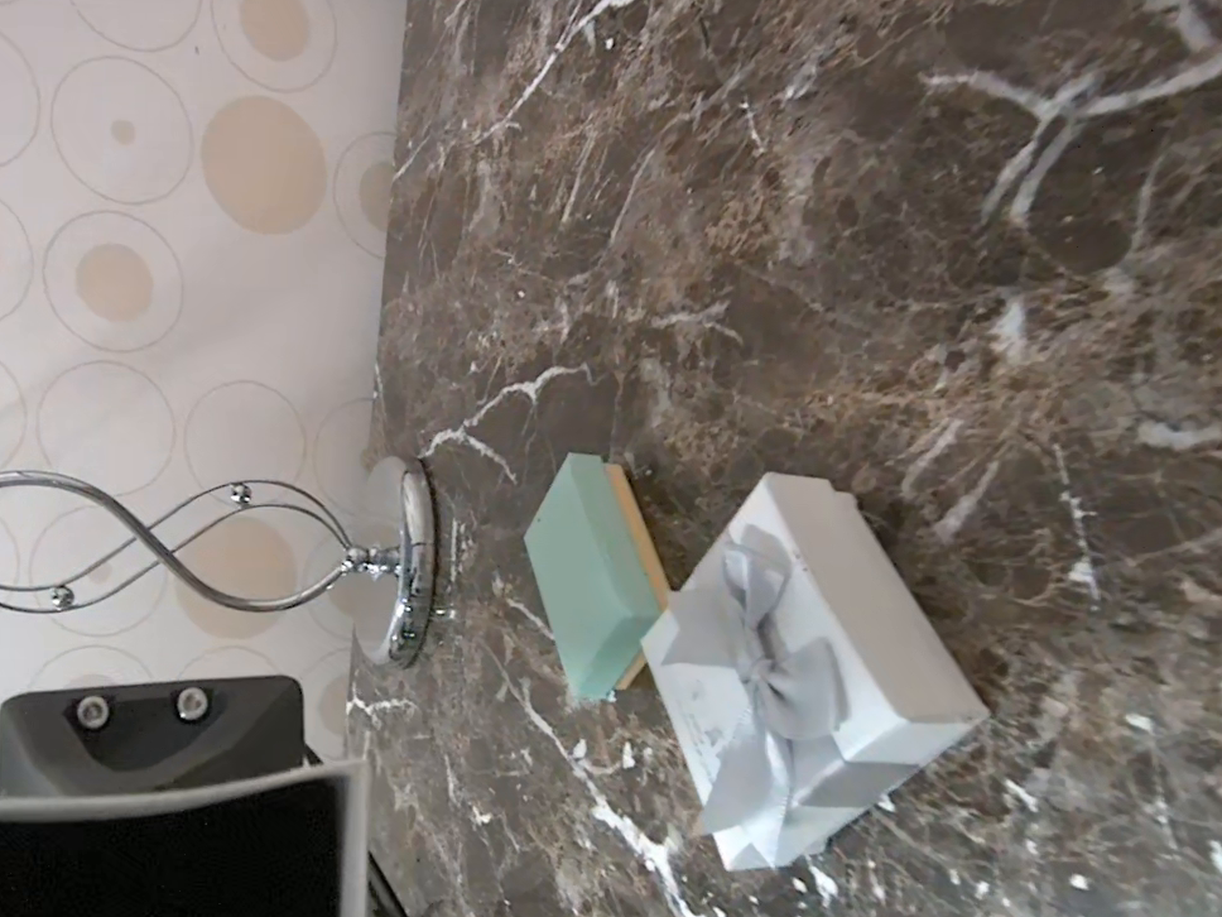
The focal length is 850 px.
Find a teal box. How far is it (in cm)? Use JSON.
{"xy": [578, 538], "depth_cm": 34.0}
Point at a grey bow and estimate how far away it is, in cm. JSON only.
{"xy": [780, 749], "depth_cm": 21.4}
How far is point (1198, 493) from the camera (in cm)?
17.1
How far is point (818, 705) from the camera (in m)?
0.206
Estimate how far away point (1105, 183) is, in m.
0.191
